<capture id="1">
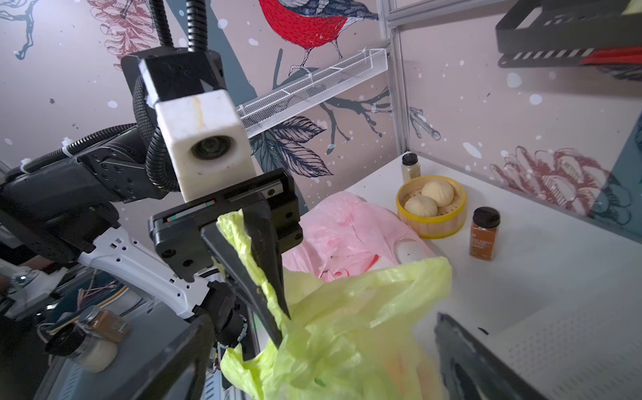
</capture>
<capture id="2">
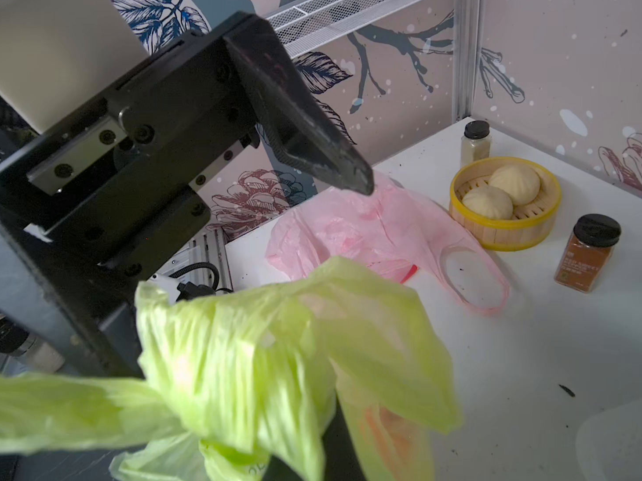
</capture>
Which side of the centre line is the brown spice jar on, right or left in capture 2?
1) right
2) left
1)
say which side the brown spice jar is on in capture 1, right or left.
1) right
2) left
1)
